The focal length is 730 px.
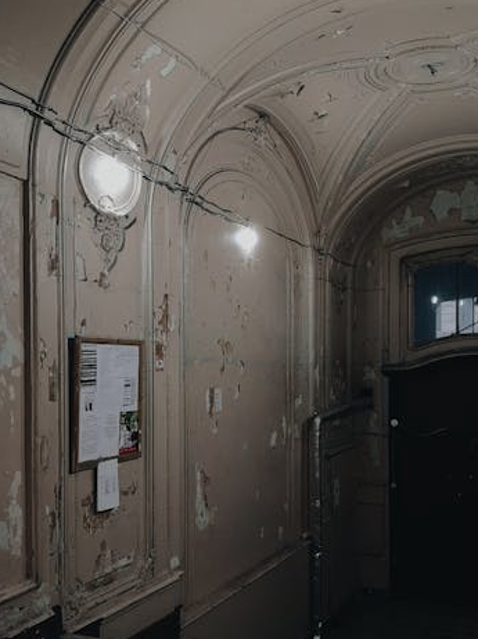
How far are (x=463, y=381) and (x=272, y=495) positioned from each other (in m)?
2.87

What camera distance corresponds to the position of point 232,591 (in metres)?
5.42

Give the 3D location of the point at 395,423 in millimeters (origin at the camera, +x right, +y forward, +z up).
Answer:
(1778, 8233, -1181)

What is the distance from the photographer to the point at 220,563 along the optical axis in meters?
5.33

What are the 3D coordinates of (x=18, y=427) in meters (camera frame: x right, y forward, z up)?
(-1.04, 3.44, -0.51)

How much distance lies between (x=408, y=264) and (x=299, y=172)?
89.2 inches

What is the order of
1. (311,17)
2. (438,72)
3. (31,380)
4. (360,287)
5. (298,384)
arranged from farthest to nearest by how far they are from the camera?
(360,287) → (298,384) → (438,72) → (311,17) → (31,380)

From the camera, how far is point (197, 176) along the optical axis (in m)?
5.12

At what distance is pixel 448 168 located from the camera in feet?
24.7

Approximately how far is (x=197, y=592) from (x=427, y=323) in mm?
4444

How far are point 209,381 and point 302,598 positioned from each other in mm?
2763

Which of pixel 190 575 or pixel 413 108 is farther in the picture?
pixel 413 108

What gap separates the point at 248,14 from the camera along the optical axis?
407cm

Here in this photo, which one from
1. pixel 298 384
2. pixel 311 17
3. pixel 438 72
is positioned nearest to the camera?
pixel 311 17

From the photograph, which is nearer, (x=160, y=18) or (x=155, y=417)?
(x=160, y=18)

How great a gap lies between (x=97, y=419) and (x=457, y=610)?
5.64 meters

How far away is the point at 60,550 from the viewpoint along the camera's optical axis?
11.9 ft

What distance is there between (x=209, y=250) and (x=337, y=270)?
275 centimetres

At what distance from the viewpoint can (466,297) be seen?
801 centimetres

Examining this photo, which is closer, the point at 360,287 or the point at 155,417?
the point at 155,417

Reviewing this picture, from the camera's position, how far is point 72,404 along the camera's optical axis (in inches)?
147

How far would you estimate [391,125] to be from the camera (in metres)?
6.29

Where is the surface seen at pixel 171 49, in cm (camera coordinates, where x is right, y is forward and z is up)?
(-36, 403, 145)
